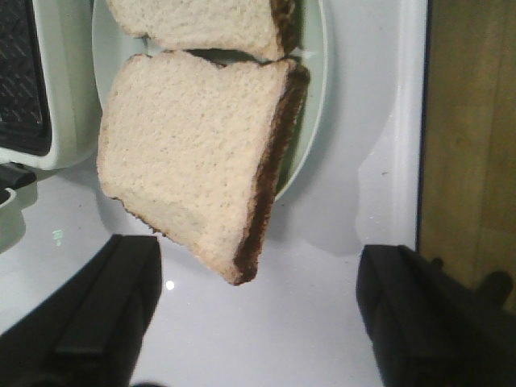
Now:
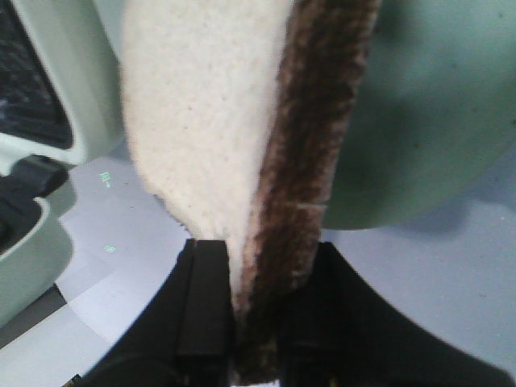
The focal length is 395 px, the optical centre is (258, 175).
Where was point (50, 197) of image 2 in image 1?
[18, 190]
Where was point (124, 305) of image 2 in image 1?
hidden
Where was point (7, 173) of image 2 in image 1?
out of view
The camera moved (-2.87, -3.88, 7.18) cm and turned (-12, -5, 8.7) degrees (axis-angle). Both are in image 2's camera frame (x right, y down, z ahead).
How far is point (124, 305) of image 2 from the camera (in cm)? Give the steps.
Match in image 1: hidden, so can't triangulate
Estimated depth ≈ 49.9 cm
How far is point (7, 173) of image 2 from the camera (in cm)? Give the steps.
Match in image 1: out of view, so can't triangulate
Estimated depth ≈ 24.1 cm
